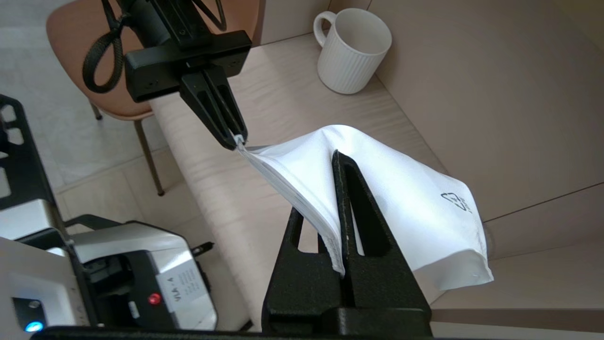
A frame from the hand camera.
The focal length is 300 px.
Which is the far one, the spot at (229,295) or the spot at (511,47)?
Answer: the spot at (229,295)
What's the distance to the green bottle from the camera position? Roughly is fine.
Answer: not in the image
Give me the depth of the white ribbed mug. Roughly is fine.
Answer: approx. 430 millimetres
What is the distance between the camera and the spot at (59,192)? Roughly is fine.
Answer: approx. 1166 millimetres
